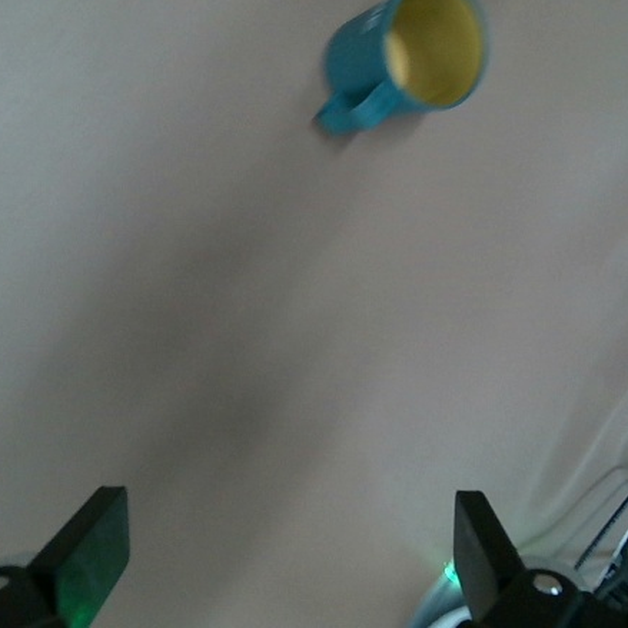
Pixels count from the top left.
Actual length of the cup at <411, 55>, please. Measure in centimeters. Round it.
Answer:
I'd guess 12 cm.
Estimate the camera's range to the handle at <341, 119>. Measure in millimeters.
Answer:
About 397 mm.
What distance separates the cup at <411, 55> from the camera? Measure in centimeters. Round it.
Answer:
About 42 cm from the camera.
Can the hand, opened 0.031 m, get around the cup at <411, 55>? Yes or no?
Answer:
No.
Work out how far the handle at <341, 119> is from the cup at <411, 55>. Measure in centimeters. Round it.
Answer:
The distance is about 8 cm.
